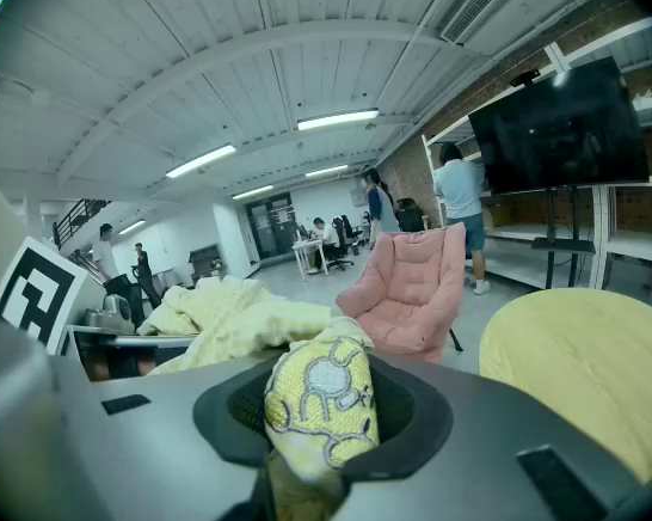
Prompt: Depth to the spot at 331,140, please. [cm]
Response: 360cm or so.

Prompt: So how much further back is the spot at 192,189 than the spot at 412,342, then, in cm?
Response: 318cm.

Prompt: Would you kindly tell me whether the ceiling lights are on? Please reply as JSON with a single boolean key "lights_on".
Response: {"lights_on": true}

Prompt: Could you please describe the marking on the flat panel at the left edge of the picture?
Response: Black-and-white blocky square marker

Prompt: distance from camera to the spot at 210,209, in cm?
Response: I'd say 409cm.

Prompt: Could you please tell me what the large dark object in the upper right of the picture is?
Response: It is a large flat-screen display on a stand.

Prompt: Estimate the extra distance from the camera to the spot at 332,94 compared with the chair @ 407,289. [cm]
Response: by 92cm

